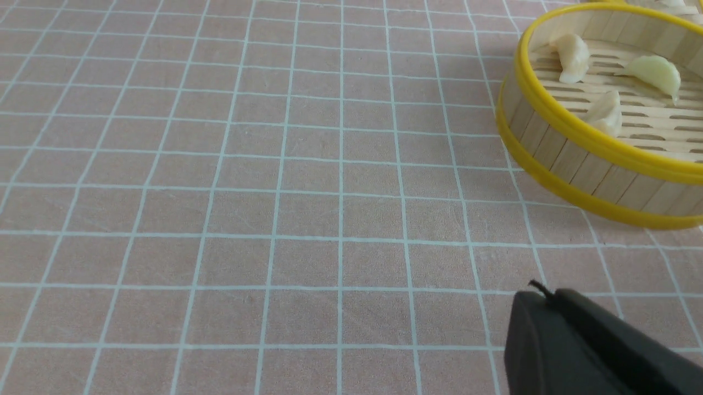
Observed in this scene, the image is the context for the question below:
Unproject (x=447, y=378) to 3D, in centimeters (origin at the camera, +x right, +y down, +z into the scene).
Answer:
(5.6, 10.7, 30.2)

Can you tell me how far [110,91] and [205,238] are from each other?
188mm

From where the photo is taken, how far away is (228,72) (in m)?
0.468

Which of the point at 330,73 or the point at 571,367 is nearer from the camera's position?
the point at 571,367

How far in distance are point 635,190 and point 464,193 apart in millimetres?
121

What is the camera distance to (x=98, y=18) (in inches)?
19.97

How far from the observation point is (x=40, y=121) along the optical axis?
1.352ft

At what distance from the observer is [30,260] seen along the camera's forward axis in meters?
0.333

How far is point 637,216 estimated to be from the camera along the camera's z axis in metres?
0.378

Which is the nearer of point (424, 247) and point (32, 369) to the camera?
point (32, 369)

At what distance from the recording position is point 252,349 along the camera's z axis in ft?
1.002

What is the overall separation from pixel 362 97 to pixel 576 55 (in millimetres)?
194

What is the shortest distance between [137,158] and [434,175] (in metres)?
0.237

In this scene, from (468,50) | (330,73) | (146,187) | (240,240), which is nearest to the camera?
(240,240)

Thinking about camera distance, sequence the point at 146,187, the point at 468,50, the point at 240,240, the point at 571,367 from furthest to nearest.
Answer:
the point at 468,50 > the point at 146,187 > the point at 240,240 > the point at 571,367

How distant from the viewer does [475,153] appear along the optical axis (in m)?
0.423

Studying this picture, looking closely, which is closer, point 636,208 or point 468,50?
point 636,208

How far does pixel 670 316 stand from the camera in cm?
33.7

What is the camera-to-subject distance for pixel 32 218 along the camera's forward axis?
0.353m

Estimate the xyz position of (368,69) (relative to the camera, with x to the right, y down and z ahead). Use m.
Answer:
(0.013, -0.131, 0.485)

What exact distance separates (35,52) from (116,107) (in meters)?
0.119

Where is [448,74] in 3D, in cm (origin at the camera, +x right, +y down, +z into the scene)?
(9.2, -12.7, 48.9)

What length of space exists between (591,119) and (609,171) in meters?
0.061
